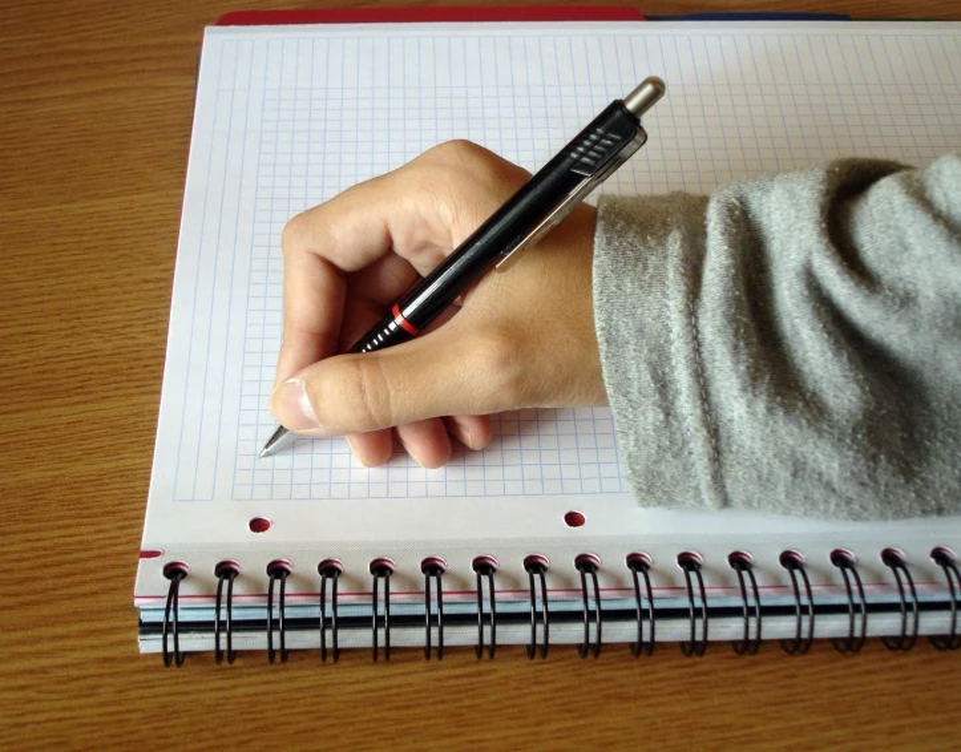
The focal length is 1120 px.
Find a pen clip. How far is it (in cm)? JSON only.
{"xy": [574, 198], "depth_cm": 26.9}
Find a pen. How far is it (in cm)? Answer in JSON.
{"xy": [516, 221], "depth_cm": 27.1}
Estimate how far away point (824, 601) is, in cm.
28.7
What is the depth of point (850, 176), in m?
0.274
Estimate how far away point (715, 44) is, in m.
0.374
